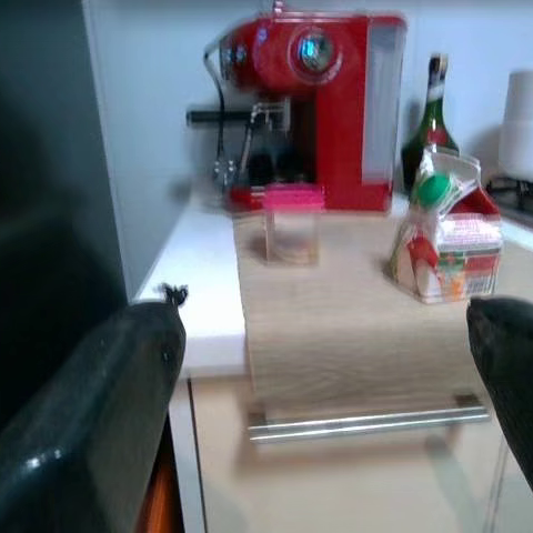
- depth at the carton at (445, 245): 35.4 cm
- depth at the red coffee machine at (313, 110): 64.5 cm
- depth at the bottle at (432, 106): 76.5 cm
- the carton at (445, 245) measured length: 12.3 cm
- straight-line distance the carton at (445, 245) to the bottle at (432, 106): 49.8 cm
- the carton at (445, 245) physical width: 7.9 cm
